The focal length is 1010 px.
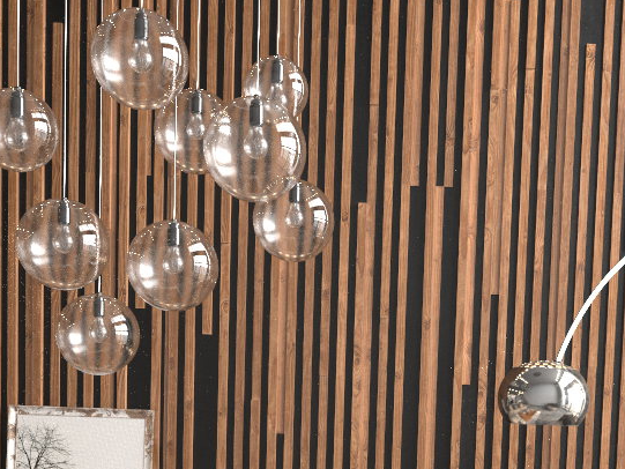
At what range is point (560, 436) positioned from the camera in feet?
16.2

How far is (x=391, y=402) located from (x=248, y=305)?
864 millimetres

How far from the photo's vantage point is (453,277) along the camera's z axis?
202 inches

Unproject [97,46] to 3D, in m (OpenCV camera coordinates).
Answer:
(-0.47, -0.40, 2.49)

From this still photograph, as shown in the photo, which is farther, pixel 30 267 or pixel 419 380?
pixel 419 380

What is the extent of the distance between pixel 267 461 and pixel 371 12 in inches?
89.7

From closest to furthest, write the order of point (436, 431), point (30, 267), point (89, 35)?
point (30, 267), point (436, 431), point (89, 35)

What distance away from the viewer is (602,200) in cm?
509

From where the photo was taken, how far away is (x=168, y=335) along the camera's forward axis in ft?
17.1

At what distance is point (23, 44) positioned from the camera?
5.51m

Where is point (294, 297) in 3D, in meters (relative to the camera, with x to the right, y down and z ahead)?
(-0.09, 0.31, 5.17)

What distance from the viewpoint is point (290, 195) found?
9.89ft

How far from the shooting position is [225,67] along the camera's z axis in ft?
17.6

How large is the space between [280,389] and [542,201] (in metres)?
1.61

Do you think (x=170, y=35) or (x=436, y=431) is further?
(x=436, y=431)

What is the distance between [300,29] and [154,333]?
5.43 feet

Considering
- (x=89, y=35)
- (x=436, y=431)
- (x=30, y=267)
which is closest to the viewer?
(x=30, y=267)

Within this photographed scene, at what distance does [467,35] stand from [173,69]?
119 inches

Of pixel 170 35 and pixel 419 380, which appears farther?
pixel 419 380

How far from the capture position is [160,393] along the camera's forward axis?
518cm

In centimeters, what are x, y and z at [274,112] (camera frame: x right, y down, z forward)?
(-8, -26, 242)

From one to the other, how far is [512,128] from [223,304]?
1677mm

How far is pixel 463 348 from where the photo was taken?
5.06m
